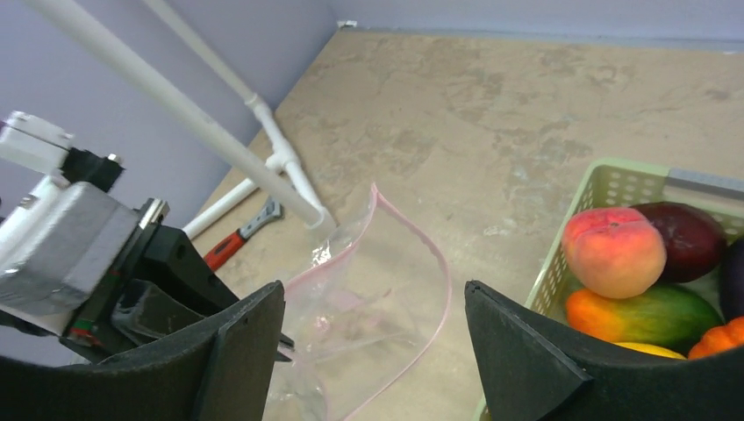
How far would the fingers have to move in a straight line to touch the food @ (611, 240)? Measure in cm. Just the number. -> 24.3
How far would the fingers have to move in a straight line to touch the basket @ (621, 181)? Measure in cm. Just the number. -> 34.3
